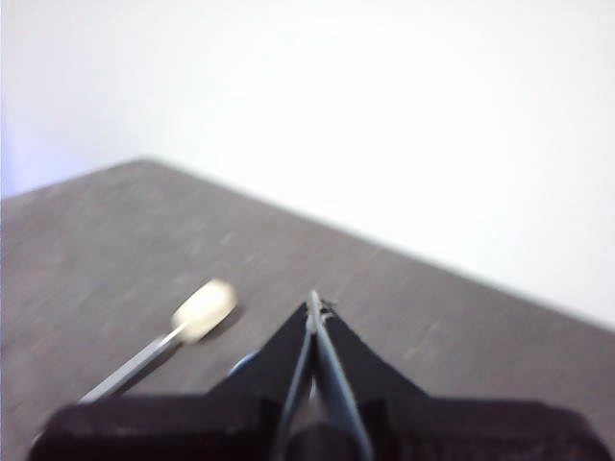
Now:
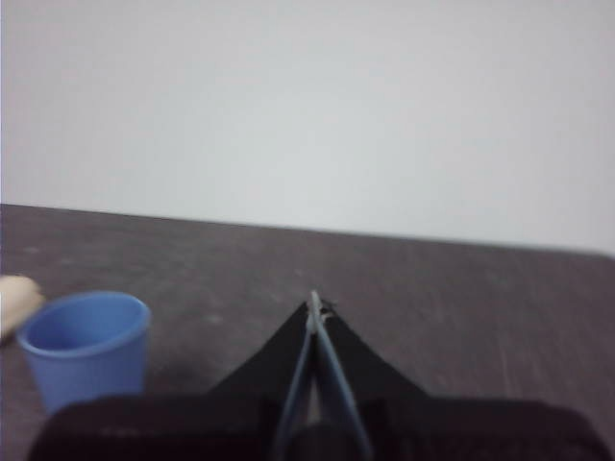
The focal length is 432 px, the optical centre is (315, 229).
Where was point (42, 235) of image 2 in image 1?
[233, 225]
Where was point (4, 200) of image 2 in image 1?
[208, 178]
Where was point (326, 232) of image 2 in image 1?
[471, 280]
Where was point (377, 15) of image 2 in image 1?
[588, 91]
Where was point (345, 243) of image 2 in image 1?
[488, 300]
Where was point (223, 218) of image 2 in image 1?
[377, 239]
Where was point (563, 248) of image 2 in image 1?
out of view
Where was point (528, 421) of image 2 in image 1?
on the gripper
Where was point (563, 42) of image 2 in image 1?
out of view
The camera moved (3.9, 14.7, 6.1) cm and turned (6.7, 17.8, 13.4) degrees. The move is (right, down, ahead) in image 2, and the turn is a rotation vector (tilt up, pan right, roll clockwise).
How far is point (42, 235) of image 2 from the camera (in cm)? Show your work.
Same point in image 1: (233, 225)
Lens distortion: small
Without the rotation = (233, 225) rotated by (-6.7, -17.8, -13.4) degrees = (88, 317)
Disparity in y = 317 - 235 = 82 px
Pixels from centre = 317 - 229 = 88 px
Depth = (focal length * move down - pixels from centre * move ahead) / disparity = (432 * 14.7 - 88 * 6.1) / 82 = (6350.4 - 536.8) / 82 = 5813.6 / 82 = 70.9 cm
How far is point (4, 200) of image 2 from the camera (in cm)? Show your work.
Same point in image 1: (208, 178)
Lens distortion: small
Without the rotation = (208, 178) rotated by (-6.7, -17.8, -13.4) degrees = (46, 272)
Disparity in y = 272 - 200 = 72 px
Pixels from centre = 272 - 229 = 43 px
Depth = (focal length * move down - pixels from centre * move ahead) / disparity = (432 * 14.7 - 43 * 6.1) / 72 = (6350.4 - 262.3) / 72 = 6088.1 / 72 = 84.6 cm
